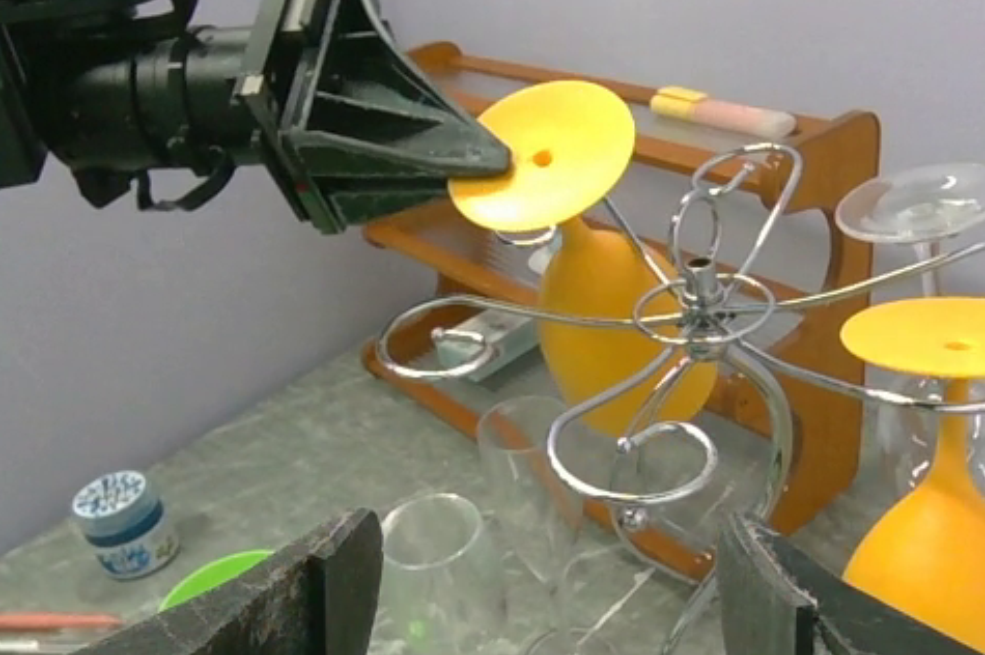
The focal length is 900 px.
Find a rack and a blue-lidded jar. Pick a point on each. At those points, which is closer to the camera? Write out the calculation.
Rack: at (428, 233), depth ≈ 87.9 cm
Blue-lidded jar: at (123, 523), depth ≈ 72.9 cm
Depths: 72.9 < 87.9
Closer: blue-lidded jar
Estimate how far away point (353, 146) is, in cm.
33.8
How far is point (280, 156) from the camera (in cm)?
35.2
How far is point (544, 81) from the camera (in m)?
0.780
